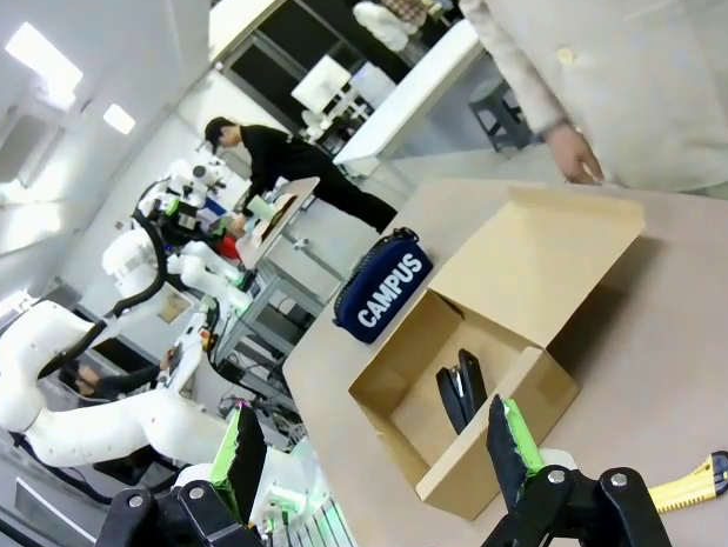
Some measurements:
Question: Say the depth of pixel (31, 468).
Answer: 227.7 centimeters.

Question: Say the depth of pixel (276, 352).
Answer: 248.4 centimeters.

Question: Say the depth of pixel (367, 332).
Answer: 77.1 centimeters.

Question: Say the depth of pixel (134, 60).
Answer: 295.3 centimeters.

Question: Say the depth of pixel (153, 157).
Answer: 516.4 centimeters.

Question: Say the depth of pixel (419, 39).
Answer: 518.9 centimeters.

